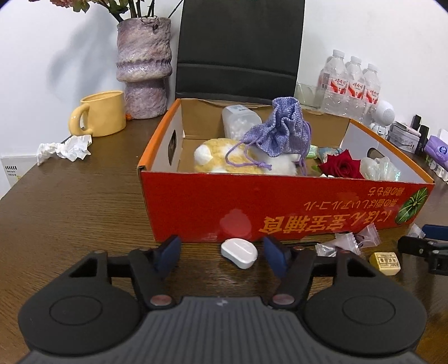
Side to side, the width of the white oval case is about 2.8 cm.
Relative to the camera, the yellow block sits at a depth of 14.0 cm.
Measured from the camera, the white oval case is 14.9 cm away.
